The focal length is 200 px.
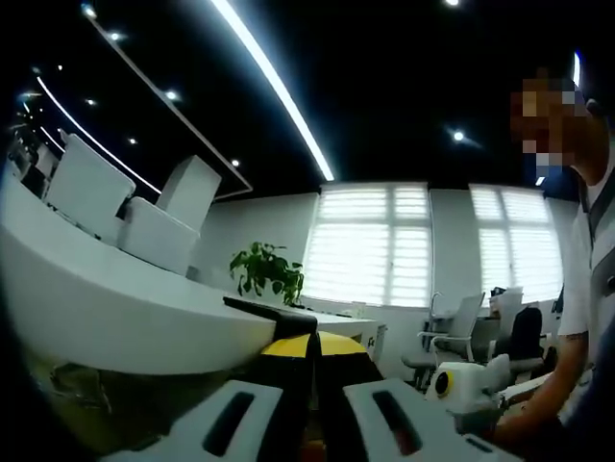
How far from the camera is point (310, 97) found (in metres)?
1.98

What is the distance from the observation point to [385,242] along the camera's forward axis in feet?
8.17

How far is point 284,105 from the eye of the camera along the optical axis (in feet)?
5.78

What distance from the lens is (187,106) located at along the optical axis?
6.837 ft

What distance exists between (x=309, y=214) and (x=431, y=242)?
180.1 cm

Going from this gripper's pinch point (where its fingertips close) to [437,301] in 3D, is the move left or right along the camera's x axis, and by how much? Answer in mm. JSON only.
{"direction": "right", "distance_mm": 1367}

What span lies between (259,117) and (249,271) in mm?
2211

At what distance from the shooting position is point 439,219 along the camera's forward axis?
2.29 m

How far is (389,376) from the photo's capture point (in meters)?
1.74

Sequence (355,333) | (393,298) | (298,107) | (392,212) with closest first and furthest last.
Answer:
(355,333)
(298,107)
(393,298)
(392,212)

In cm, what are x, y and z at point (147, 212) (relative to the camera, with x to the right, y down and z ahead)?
(-70.4, -9.4, 64.1)

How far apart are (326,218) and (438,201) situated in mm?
1662

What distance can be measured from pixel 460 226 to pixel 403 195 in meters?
0.94

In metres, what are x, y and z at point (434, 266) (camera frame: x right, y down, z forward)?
(1.434, 0.374, 2.085)

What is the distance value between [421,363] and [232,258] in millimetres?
3138

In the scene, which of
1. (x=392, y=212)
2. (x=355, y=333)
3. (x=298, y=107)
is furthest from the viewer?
(x=392, y=212)

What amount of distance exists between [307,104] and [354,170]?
1263 mm

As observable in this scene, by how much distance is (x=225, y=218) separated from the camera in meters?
3.82

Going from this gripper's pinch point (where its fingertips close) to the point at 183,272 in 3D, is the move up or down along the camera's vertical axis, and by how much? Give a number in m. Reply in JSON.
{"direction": "down", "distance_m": 0.140}

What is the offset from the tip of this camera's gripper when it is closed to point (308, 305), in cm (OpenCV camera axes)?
(-6.1, 85.4, 235.9)

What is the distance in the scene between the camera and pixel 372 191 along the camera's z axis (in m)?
2.90

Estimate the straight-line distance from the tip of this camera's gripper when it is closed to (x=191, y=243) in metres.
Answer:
0.96

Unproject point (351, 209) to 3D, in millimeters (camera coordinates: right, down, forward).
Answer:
(540, -364, 2898)

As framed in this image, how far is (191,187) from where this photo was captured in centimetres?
268.8

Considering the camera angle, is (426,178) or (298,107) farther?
(426,178)

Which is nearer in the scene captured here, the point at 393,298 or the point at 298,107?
the point at 298,107

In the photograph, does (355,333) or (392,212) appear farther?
(392,212)
